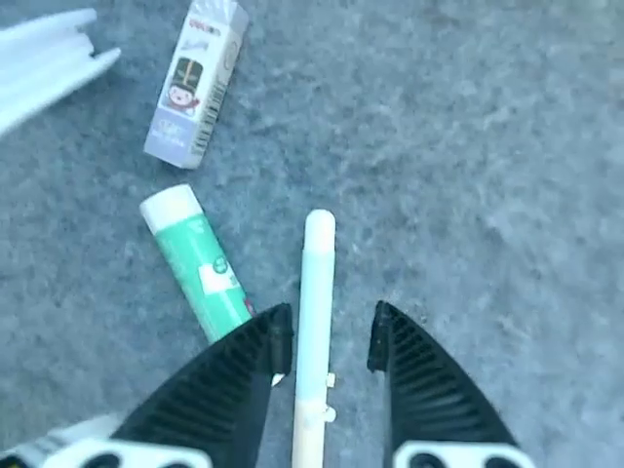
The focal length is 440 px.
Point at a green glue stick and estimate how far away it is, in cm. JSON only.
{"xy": [200, 264], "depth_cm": 16.6}
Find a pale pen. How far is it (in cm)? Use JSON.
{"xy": [317, 283], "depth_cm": 16.4}
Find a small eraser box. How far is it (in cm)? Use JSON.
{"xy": [196, 82], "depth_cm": 16.2}
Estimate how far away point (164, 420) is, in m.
0.08
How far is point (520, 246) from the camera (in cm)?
16.2
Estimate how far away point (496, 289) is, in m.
0.16
